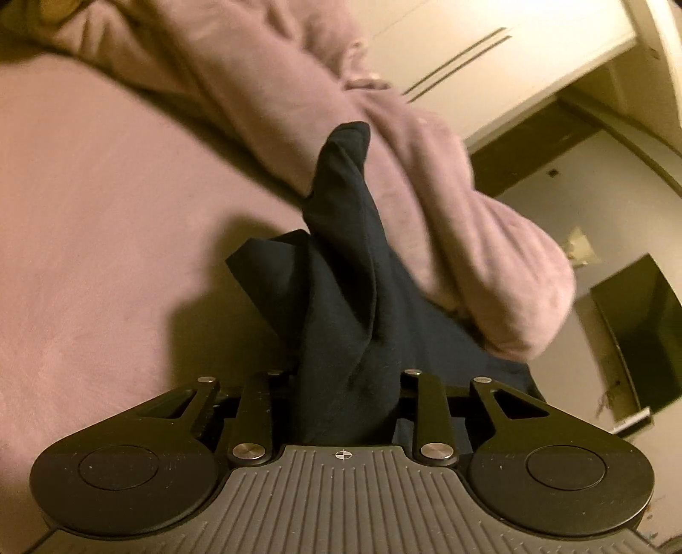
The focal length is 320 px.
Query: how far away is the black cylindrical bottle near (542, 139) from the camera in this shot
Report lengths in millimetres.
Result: I can't tell, because I don't see any black cylindrical bottle.
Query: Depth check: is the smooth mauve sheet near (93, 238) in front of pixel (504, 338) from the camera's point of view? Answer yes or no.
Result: Yes.
